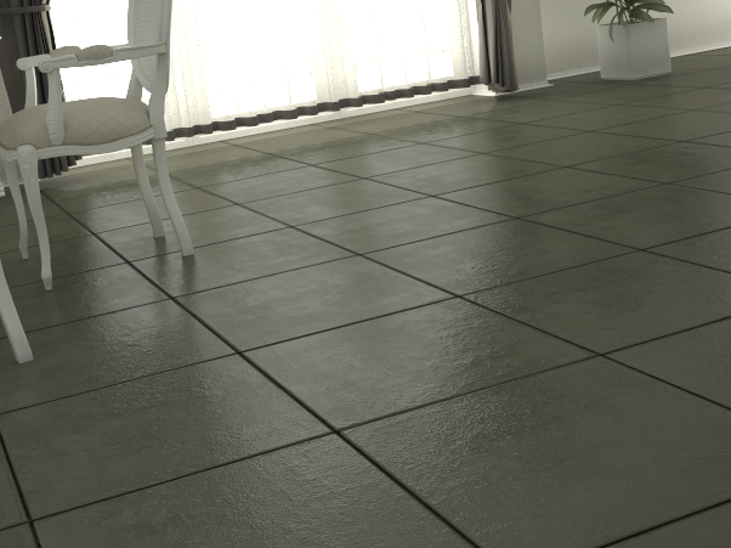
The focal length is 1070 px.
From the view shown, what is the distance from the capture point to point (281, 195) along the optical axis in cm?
453

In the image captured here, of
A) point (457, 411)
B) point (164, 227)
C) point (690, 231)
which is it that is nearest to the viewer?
point (457, 411)

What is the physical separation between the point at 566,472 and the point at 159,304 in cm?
159

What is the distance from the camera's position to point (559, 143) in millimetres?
4910

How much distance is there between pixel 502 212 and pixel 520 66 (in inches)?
140

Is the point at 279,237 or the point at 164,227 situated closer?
the point at 279,237

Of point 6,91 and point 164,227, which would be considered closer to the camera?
point 164,227

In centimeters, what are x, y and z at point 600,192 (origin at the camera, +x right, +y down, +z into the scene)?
(83, -29, 384)

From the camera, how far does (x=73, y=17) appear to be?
5.68 m

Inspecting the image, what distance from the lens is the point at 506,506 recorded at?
5.71 feet

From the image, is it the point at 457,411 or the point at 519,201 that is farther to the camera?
the point at 519,201

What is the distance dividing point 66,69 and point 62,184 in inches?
25.5

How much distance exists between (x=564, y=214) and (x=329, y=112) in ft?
11.3

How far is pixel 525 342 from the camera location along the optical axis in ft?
8.04

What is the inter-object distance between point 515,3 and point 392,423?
5331mm

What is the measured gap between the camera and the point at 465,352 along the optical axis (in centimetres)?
243

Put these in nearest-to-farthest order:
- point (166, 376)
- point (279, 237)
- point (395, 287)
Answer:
point (166, 376)
point (395, 287)
point (279, 237)

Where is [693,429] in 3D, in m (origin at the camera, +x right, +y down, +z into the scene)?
(0.57, 0.27, 1.93)

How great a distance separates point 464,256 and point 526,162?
1.47 meters

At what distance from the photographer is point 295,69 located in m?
6.35

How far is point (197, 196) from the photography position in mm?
4748

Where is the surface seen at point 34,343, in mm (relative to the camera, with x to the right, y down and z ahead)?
(-896, 189, 2871)

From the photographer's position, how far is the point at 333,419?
2146 mm
